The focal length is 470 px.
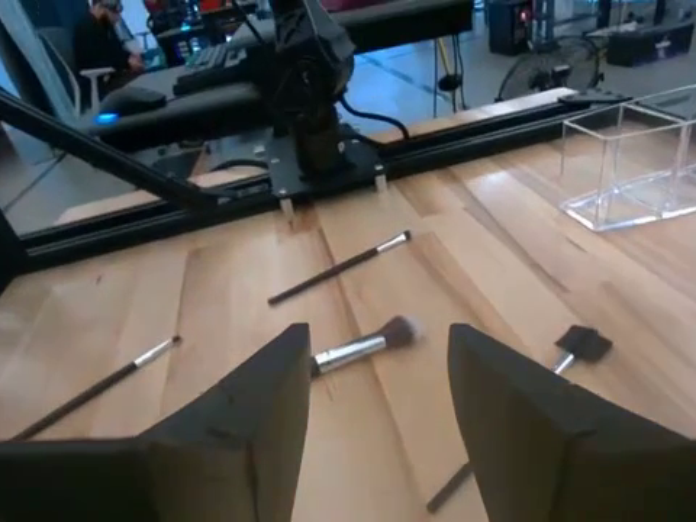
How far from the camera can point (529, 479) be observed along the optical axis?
0.233 feet

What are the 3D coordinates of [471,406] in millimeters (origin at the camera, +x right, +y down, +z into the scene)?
(24, 28, 91)

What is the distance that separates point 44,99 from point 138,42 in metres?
0.986

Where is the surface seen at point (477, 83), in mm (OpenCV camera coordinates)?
(937, -1284, 3414)

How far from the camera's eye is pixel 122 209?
21.93 inches

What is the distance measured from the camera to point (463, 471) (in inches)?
9.08

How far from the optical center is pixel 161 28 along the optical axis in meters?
3.428

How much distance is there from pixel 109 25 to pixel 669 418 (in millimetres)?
4079

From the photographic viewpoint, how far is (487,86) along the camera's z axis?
3.308m

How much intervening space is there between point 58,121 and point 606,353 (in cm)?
49.9

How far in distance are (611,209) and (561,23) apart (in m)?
4.607

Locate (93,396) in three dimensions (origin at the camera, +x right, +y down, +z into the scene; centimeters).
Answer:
(-17.7, 9.4, 31.9)

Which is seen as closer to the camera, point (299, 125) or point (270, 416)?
point (270, 416)

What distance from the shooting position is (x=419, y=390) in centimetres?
27.7

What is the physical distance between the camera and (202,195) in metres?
0.505

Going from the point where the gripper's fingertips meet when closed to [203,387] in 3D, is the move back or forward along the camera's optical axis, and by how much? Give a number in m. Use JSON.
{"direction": "forward", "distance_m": 0.200}

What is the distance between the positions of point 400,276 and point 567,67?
2.676m

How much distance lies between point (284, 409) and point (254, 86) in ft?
2.756

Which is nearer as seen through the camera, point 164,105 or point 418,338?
point 418,338

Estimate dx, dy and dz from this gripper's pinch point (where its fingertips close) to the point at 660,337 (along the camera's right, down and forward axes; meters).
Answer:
(0.178, 0.026, 0.172)

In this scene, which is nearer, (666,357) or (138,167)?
(666,357)

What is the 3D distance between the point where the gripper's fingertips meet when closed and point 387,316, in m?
0.233

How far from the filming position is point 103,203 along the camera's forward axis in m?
0.623

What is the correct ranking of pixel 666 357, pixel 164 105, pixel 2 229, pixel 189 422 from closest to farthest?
pixel 189 422 → pixel 666 357 → pixel 2 229 → pixel 164 105

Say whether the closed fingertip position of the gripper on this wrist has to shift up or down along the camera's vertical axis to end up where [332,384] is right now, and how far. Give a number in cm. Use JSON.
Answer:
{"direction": "down", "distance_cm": 5.8}

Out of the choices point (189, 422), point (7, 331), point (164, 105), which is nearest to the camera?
point (189, 422)

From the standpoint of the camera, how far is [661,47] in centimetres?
348.4
